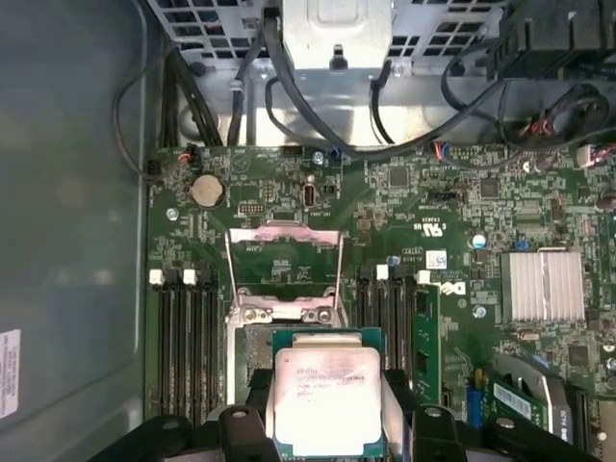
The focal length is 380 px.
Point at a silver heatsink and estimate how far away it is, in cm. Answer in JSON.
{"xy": [544, 281], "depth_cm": 22.8}
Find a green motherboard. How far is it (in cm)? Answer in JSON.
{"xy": [428, 228], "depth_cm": 24.2}
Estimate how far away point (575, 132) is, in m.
0.24
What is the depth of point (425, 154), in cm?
24.6
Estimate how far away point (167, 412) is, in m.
0.23
